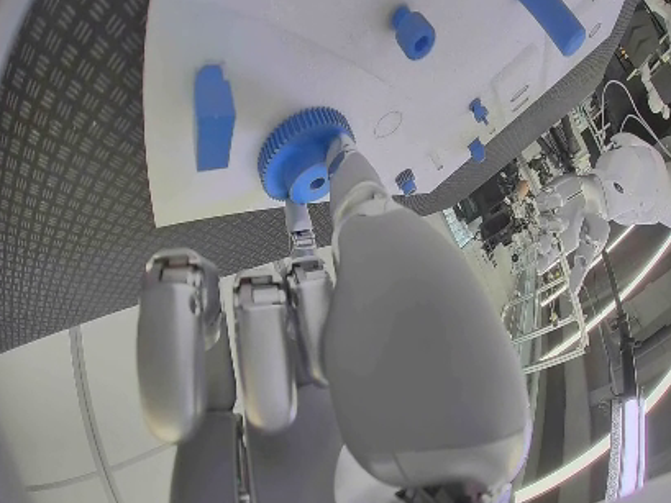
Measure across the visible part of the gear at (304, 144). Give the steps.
True span ≈ 5.2 cm
Endpoints: (280, 200), (321, 107)
Span in the image = sqrt((321 - 280)^2 + (200 - 107)^2) = 102 px
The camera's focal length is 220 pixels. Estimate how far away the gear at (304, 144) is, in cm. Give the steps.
Distance from the camera = focal length * true span / span in the image = 220 * 5.2 / 102 = 11.2 cm
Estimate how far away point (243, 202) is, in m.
0.145
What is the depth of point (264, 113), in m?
0.093
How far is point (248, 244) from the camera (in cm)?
22.0
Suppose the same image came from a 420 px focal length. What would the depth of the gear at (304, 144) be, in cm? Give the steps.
Distance from the camera = focal length * true span / span in the image = 420 * 5.2 / 102 = 21.4 cm
